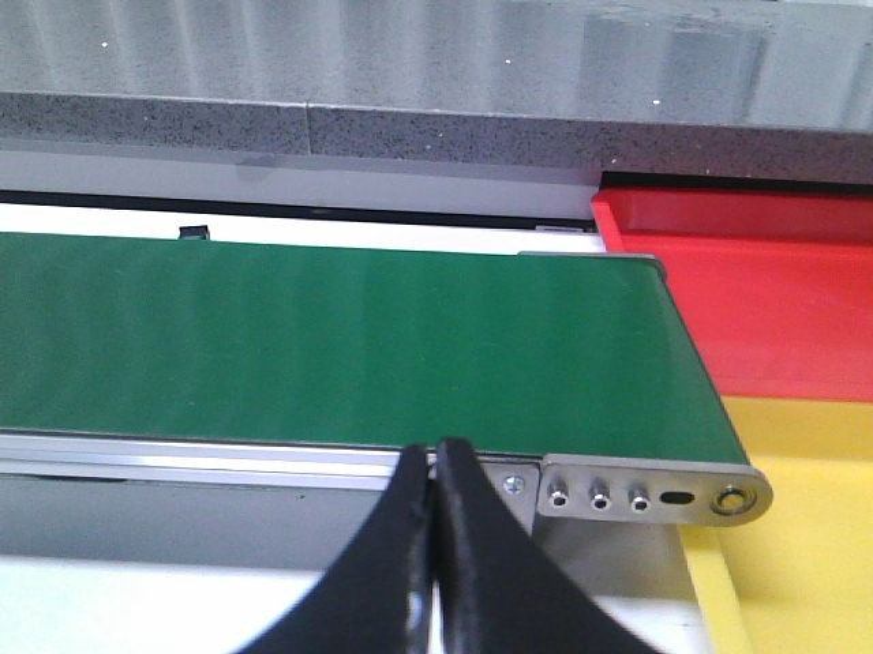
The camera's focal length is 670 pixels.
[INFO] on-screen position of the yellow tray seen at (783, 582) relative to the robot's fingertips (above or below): Below
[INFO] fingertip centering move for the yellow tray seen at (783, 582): 14.0 centimetres to the right and 13.0 centimetres down
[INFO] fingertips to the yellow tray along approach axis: 12.3 centimetres
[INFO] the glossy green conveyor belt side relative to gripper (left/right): Left
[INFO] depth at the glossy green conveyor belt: 29.4 centimetres
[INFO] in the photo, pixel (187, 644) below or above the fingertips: Below
